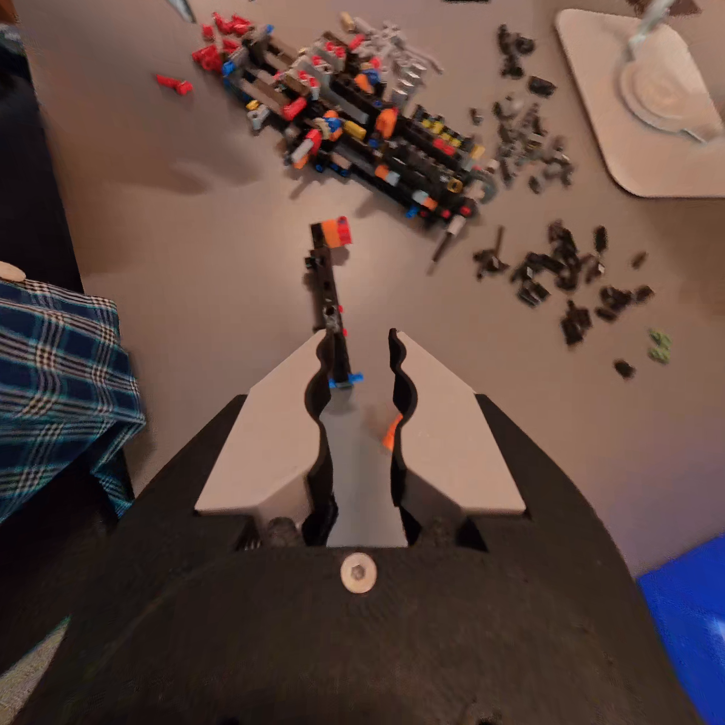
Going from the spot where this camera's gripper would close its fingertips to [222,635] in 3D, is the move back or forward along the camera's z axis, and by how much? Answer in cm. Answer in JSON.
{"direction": "back", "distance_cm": 11.0}

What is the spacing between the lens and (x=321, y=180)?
0.222 m

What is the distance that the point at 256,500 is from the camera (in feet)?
0.209

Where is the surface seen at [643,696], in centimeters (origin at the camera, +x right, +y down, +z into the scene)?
(3.6, 4.2, 3.9)

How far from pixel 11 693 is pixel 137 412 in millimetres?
126

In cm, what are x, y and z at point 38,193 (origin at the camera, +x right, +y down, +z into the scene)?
(-18.6, -9.7, 17.5)

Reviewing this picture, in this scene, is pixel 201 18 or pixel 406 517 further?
pixel 201 18

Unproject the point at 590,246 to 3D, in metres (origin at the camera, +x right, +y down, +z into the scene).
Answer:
(0.190, -0.097, 0.254)

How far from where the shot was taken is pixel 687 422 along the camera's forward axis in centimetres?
23.0

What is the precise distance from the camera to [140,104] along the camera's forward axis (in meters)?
0.208

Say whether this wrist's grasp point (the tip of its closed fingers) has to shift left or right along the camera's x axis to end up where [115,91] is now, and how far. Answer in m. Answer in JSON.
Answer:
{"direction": "left", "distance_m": 0.169}

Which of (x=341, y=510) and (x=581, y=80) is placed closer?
(x=341, y=510)

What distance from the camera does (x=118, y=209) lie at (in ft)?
0.623

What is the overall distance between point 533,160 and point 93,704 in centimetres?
36.0

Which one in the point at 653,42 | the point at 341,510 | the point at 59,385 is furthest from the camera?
the point at 653,42

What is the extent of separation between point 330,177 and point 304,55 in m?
0.072

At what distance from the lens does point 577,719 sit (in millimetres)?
37

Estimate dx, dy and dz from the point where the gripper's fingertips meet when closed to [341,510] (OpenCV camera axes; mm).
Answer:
(-13, 100, 22)

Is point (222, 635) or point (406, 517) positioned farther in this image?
point (406, 517)

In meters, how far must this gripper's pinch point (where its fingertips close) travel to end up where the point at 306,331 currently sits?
0.056

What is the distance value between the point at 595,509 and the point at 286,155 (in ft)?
1.056

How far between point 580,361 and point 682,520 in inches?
4.96

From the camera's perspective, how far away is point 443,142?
0.203m

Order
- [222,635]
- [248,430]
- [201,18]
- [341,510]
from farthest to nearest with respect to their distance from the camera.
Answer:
1. [201,18]
2. [341,510]
3. [248,430]
4. [222,635]

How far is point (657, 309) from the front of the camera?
0.823ft

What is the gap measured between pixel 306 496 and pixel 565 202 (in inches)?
12.40

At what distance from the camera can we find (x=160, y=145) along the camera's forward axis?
20.5 cm
